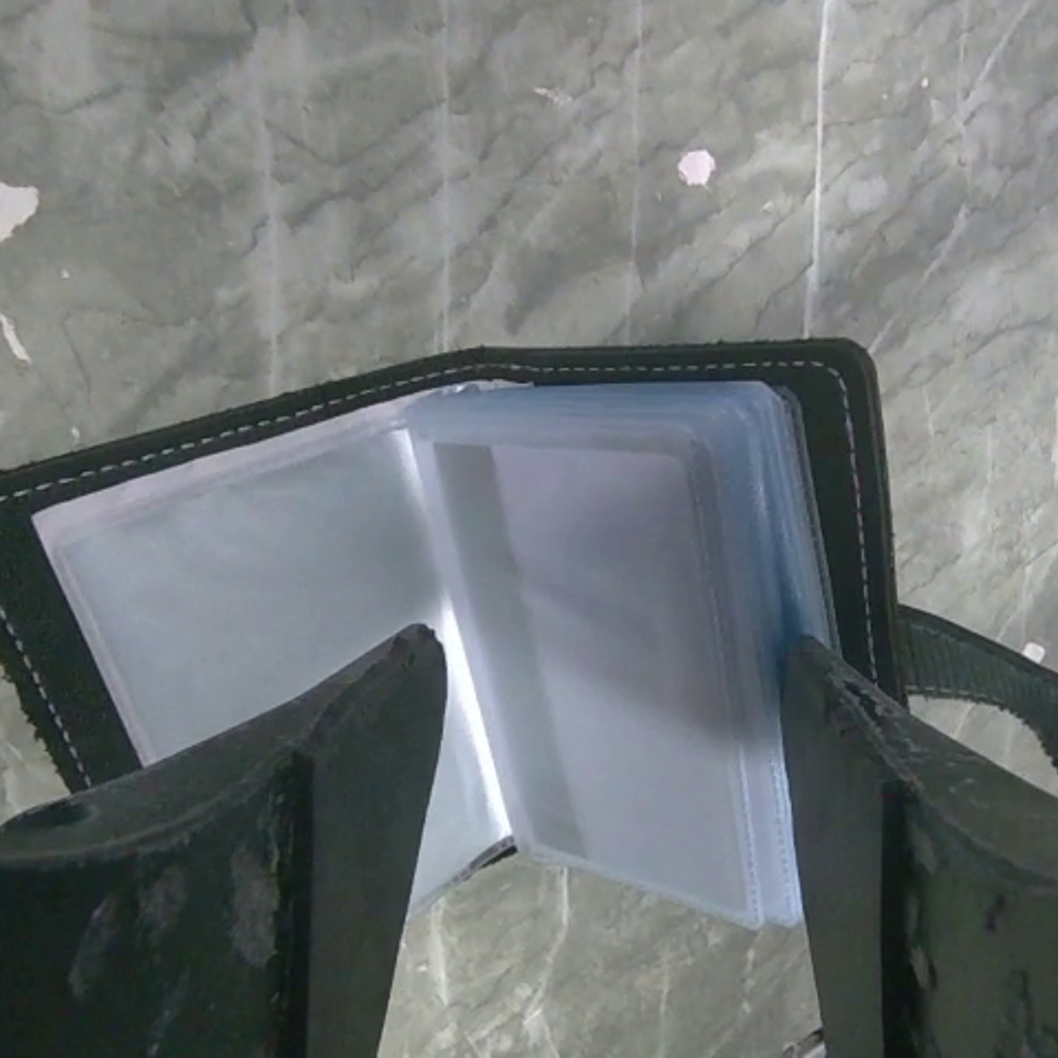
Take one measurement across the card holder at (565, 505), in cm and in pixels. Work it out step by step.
Physical size ≈ 12.9 cm
Edge pixels: (0, 653), (894, 629)
Size in the image = √((894 - 0)² + (653 - 629)²) = 894 px
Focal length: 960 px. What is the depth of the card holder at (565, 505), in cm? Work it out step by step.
Depth = focal length × physical size / size in the image = 960 × 12.9 / 894 = 13.9 cm
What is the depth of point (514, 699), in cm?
16.9
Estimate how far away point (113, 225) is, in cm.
14.2
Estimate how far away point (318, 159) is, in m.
0.15
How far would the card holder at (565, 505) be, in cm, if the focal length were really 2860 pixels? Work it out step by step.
Depth = focal length × physical size / size in the image = 2860 × 12.9 / 894 = 41.3 cm
